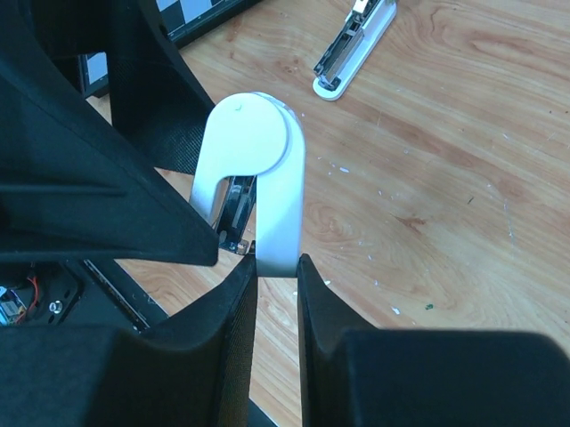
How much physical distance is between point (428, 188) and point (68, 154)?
26.2 centimetres

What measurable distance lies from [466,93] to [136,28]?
0.26 meters

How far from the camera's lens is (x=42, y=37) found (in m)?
0.14

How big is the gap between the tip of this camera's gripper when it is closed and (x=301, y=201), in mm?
31

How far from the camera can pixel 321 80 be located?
34.6 centimetres

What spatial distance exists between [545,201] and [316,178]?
0.584 feet

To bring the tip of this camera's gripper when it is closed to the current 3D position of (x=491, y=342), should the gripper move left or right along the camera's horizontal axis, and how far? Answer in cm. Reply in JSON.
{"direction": "right", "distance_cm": 2.0}

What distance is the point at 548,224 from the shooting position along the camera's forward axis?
10.52 inches

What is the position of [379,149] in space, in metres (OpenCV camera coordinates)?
(0.082, -0.055, 0.327)

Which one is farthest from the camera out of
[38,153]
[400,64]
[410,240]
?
[400,64]

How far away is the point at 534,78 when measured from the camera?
287mm

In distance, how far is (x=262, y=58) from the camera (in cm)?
39.3

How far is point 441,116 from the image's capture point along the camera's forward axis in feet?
1.02

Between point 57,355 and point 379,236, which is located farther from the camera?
point 379,236

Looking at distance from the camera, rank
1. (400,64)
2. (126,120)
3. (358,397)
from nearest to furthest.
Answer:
1. (358,397)
2. (126,120)
3. (400,64)

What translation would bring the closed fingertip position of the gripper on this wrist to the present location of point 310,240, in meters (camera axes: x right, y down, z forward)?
(0.025, 0.005, 0.188)

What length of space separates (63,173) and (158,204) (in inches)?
1.16

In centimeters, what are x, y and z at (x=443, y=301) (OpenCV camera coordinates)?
(12.0, 6.6, 28.6)

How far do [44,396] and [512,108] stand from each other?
0.34 meters

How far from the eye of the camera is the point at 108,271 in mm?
430

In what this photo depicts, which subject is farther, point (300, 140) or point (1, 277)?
point (1, 277)

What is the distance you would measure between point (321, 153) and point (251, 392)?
220mm

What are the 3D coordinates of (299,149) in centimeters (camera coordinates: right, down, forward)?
(0.5, -2.0, 12.3)

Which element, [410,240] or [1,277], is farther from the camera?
[1,277]

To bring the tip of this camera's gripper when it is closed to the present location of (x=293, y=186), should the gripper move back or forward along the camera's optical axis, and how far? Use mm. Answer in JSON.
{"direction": "back", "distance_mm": 23}

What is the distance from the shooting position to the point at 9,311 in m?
0.47

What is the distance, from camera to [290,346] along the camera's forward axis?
327 mm
